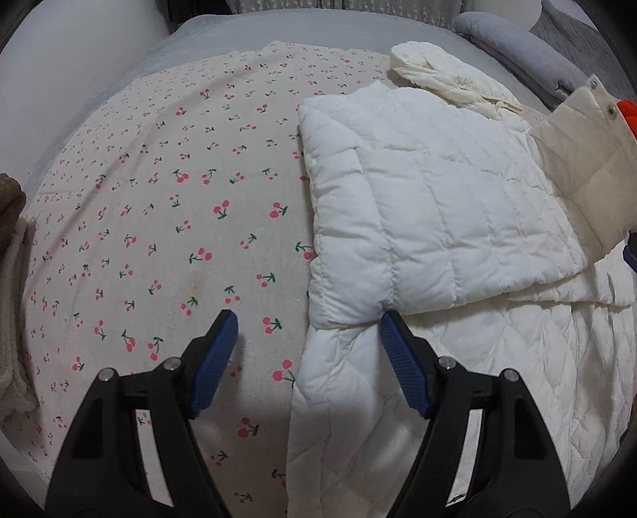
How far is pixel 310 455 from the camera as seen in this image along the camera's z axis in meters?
0.094

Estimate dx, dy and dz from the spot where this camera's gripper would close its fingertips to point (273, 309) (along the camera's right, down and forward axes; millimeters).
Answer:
(-21, -2, 17)

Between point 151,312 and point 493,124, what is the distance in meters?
0.416

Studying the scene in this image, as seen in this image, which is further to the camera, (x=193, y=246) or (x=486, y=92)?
(x=486, y=92)

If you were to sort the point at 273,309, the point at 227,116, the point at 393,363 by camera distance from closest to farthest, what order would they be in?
the point at 393,363, the point at 273,309, the point at 227,116

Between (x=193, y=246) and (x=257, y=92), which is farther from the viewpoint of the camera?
(x=257, y=92)

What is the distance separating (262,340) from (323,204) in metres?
0.088

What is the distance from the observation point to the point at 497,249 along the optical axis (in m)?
0.121

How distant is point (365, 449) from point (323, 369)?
5.4cm

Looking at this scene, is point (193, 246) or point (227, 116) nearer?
point (193, 246)

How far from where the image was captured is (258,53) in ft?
1.075

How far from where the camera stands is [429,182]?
0.450 ft

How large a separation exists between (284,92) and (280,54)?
6.34 inches

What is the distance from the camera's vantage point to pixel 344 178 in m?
0.142

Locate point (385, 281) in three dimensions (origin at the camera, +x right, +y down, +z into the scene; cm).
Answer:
(3.9, 1.3, 11.8)

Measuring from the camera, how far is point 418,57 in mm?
254

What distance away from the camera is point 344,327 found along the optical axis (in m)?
0.118

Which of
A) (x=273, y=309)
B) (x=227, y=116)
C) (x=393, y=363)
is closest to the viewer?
(x=393, y=363)

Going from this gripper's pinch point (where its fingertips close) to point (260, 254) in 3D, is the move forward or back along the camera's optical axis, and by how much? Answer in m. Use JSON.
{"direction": "forward", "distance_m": 0.032}

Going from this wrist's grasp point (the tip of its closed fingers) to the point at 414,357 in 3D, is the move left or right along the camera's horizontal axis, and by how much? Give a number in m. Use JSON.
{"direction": "right", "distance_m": 0.040}

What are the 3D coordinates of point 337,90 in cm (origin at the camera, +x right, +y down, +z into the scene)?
(3.7, -21.2, 26.3)

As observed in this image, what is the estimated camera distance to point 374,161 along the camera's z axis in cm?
14.4

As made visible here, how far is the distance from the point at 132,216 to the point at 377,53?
496 mm

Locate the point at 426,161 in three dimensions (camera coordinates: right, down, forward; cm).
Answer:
(8.2, -6.5, 14.8)

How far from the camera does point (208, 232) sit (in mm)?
172

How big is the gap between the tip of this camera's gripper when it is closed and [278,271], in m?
0.041

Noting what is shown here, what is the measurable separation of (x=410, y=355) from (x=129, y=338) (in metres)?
0.180
